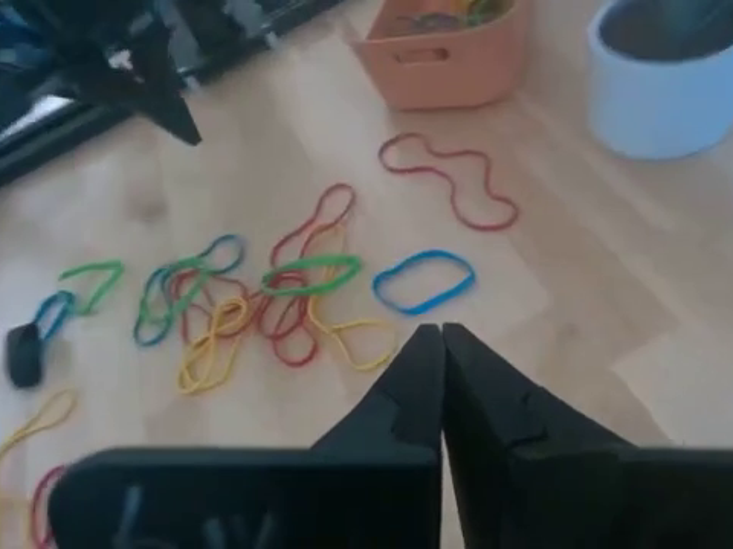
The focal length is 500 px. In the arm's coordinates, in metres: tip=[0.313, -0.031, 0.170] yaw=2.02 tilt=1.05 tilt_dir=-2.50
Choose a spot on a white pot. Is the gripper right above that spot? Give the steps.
White pot: at (666, 104)
Where the gripper would land: (519, 522)
Error right in the picture ≈ 0.129 m
Error up in the picture ≈ 0.217 m
Picture right, in the arm's axes = (cos(yaw), sin(yaw)) = (cos(2.02), sin(2.02)) = (-0.434, 0.901)
Picture up, in the arm's axes = (-sin(yaw), cos(yaw)) = (-0.901, -0.434)
Move = error right · picture right + error up · picture up = 0.129 · (-0.434, 0.901) + 0.217 · (-0.901, -0.434) = (-0.252, 0.022) m
New position = tip + move = (0.313, -0.031) + (-0.252, 0.022) = (0.061, -0.009) m
Distance to move = √((-0.252)² + 0.022²) = 0.253 m
Lined up (within 0.02 m)? 0.253 ≥ 0.02, so no
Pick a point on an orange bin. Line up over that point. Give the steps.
Orange bin: at (442, 69)
Where the gripper would land: (519, 522)
Error right in the picture ≈ -0.004 m
Error up in the picture ≈ 0.309 m
Picture right, in the arm's axes = (cos(yaw), sin(yaw)) = (cos(2.02), sin(2.02)) = (-0.434, 0.901)
Picture up, in the arm's axes = (-sin(yaw), cos(yaw)) = (-0.901, -0.434)
Move = error right · picture right + error up · picture up = -0.004 · (-0.434, 0.901) + 0.309 · (-0.901, -0.434) = (-0.277, -0.138) m
New position = tip + move = (0.313, -0.031) + (-0.277, -0.138) = (0.036, -0.169) m
Distance to move = √((-0.277)² + (-0.138)²) = 0.309 m
Lined up before the move (within 0.02 m)? 0.309 ≥ 0.02, so no
